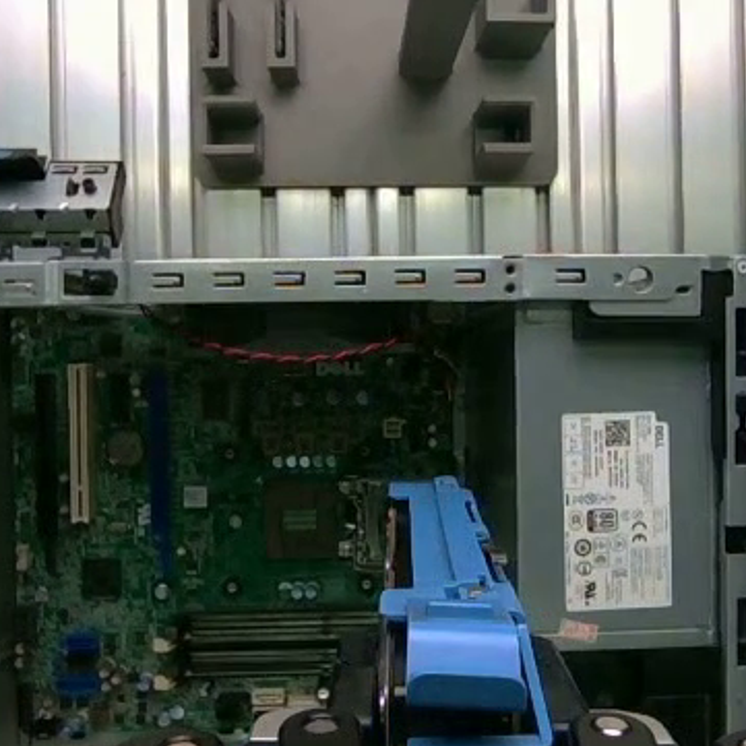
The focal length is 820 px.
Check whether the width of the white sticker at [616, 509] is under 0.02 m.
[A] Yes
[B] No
[B] No
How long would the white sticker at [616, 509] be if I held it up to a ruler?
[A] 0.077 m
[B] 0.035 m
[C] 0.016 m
[A] 0.077 m
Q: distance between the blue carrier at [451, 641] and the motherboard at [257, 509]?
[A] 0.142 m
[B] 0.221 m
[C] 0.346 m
[C] 0.346 m
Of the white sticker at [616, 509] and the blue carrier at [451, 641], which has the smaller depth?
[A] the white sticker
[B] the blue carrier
[B] the blue carrier
